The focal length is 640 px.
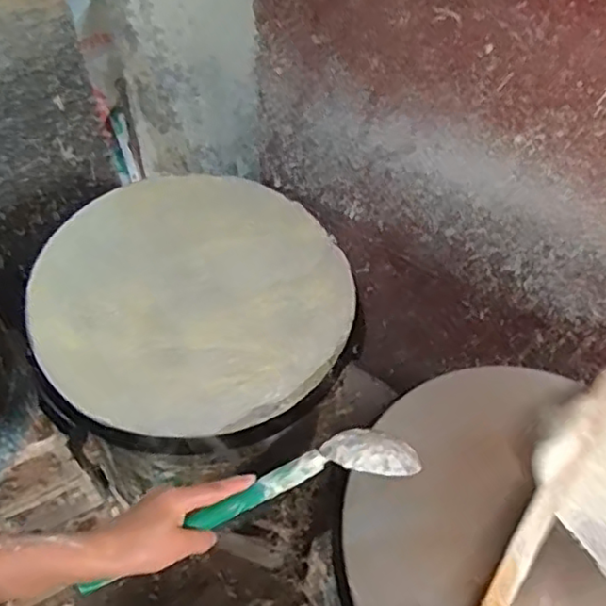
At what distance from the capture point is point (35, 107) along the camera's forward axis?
1.19 m

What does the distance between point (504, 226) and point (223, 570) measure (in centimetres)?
92.9

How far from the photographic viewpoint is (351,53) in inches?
37.60

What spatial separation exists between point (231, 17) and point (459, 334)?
2.460 ft

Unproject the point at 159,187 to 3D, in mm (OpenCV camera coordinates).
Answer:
(-194, -157, 876)

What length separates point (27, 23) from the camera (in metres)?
1.10

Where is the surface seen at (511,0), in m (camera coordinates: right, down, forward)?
(0.247, -0.359, 0.764)

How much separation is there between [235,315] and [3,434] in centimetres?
49.5

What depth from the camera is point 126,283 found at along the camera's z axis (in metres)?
0.78

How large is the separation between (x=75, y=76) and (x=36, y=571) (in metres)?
0.97

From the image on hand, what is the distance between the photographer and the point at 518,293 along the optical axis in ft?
3.74

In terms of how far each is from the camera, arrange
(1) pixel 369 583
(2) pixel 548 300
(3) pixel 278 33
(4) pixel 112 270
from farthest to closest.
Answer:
(2) pixel 548 300, (3) pixel 278 33, (4) pixel 112 270, (1) pixel 369 583

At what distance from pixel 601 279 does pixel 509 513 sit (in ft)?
1.66

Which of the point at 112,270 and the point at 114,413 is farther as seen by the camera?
the point at 112,270

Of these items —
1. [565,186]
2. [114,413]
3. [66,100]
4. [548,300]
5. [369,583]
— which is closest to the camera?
[369,583]

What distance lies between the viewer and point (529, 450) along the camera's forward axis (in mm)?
684

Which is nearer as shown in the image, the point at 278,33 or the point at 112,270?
the point at 112,270

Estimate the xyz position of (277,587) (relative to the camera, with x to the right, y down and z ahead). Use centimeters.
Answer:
(-5.5, 61.4, 139.3)

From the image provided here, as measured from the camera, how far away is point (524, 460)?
681mm

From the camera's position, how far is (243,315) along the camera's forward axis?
2.515 ft

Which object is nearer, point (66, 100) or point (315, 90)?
point (315, 90)

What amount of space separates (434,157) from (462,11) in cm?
25.1

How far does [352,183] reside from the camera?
1.15m
